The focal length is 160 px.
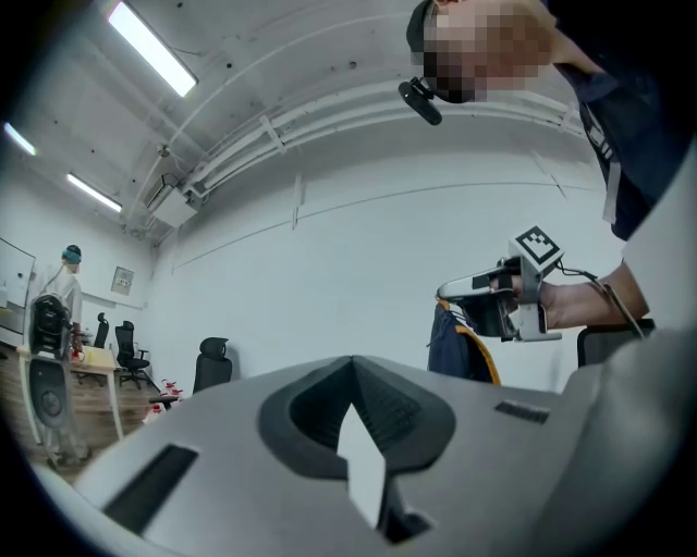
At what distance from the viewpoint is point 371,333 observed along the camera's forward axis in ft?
2.93

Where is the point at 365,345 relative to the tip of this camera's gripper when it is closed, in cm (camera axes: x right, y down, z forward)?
(8.6, 33.5, 77.2)

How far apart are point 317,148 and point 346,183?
871 millimetres

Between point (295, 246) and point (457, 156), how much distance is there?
1623 millimetres

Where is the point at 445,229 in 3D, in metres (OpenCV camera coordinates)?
(0.624, -0.306, 0.946)

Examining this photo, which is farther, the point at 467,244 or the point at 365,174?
the point at 365,174

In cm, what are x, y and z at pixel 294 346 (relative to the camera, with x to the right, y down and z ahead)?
(-35.3, 45.9, 100.1)

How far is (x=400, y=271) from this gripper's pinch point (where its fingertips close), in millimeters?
897

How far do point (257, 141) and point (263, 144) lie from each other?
4.27 inches

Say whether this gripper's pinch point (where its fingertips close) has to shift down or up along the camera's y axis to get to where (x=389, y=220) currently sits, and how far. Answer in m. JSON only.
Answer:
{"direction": "up", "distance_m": 0.438}

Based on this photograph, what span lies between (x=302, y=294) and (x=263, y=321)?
0.39m

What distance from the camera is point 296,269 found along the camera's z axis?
3.847ft

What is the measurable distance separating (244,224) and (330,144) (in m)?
1.36

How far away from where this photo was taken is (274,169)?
1.78m

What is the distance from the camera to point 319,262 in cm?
112.9

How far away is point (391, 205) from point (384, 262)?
1.480ft

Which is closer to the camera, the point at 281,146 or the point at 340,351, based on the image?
the point at 340,351

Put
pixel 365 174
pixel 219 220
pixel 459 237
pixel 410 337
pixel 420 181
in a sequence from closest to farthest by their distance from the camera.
pixel 410 337
pixel 459 237
pixel 420 181
pixel 365 174
pixel 219 220

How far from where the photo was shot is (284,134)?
3.623ft

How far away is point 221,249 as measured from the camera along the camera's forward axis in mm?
1595

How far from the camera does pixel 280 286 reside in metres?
1.17

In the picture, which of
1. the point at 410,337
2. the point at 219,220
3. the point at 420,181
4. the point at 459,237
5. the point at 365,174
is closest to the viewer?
the point at 410,337

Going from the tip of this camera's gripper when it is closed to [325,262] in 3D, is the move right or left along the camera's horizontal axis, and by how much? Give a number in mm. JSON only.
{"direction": "left", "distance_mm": 169}

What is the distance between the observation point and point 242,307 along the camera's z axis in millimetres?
1241

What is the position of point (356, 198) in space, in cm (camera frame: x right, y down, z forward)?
(6.3, -61.0, 121.2)

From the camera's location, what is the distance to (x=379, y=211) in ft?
3.66
